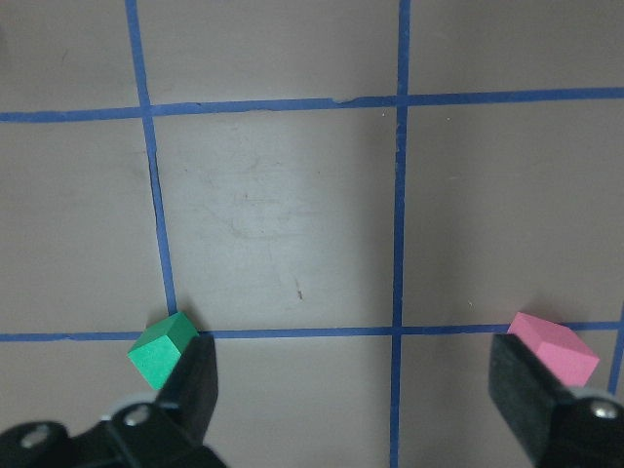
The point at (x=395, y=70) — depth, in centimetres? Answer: 41.7cm
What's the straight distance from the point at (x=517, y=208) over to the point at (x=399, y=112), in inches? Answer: 6.0in
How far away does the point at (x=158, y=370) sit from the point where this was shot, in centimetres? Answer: 45.8cm
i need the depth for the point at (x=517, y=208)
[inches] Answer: 17.8in
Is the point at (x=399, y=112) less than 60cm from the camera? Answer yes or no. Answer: yes
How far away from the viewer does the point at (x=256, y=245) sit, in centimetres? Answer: 47.1cm
